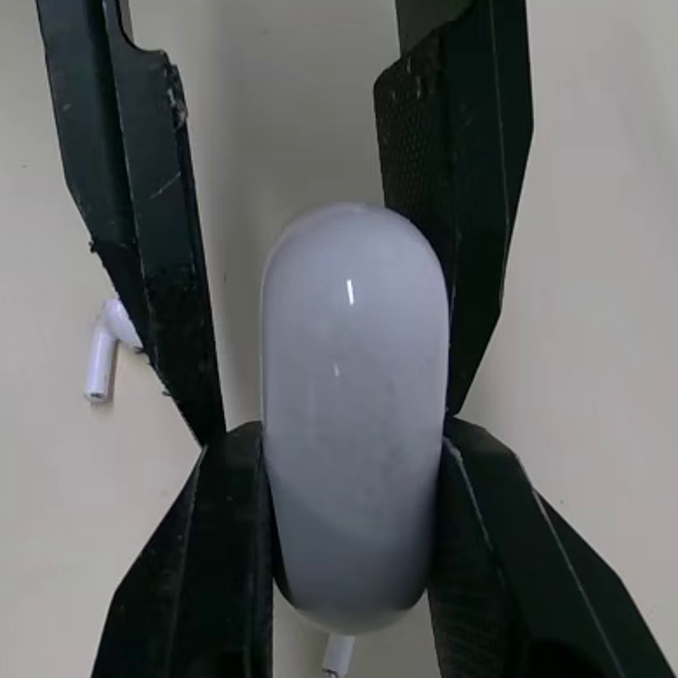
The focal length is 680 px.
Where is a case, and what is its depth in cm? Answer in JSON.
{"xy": [355, 412], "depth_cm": 7.2}
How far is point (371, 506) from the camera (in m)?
0.074
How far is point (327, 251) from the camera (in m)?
0.073
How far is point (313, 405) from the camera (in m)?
0.072
